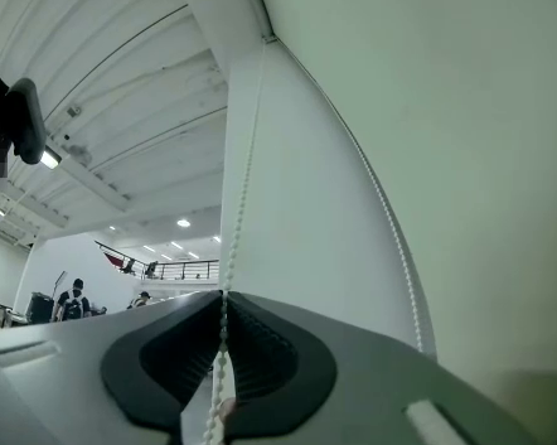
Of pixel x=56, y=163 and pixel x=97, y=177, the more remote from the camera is pixel x=97, y=177.
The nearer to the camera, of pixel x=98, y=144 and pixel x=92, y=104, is pixel x=92, y=104.
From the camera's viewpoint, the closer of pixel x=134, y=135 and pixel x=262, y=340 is pixel x=262, y=340.
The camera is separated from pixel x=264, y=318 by 81 millimetres.
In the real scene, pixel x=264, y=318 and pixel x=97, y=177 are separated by 2421 millimetres, point to point.
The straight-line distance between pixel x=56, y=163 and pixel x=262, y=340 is 1990 millimetres.
